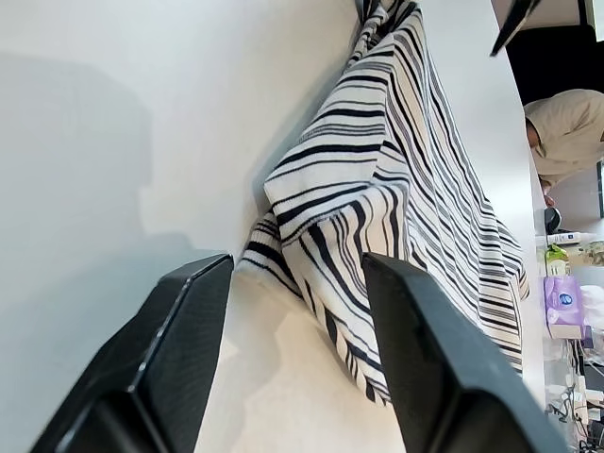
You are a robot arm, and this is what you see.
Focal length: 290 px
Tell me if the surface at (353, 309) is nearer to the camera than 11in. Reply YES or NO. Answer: YES
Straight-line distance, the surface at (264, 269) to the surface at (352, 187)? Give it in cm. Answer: My estimate is 5.5cm.
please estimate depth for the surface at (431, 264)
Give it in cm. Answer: 21.7cm from the camera.
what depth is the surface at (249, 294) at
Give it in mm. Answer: The depth is 115mm.
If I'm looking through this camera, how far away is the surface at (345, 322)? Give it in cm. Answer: It's about 12.9cm away.
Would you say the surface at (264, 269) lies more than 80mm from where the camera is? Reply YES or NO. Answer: YES
